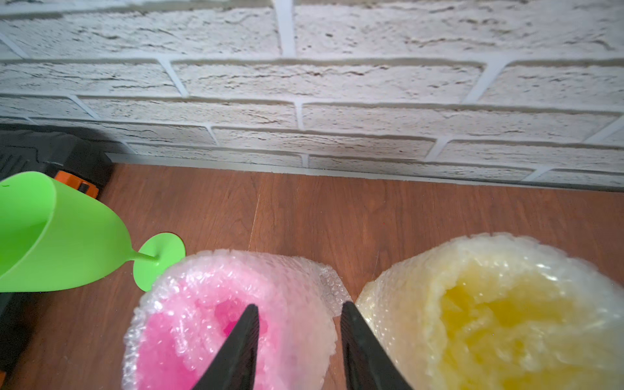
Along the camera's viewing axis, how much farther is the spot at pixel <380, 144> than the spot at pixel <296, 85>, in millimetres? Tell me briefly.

Close to 60mm.

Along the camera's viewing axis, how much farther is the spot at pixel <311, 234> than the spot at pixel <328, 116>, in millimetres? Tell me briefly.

Close to 47mm.

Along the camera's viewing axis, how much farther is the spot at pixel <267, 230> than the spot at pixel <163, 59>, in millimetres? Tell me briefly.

Close to 89mm.

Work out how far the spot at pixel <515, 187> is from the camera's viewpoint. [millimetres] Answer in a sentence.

It's 292mm away.

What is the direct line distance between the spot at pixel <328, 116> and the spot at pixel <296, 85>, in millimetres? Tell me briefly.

roughly 51mm

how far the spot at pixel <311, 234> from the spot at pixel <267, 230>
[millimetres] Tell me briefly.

About 62mm apart.

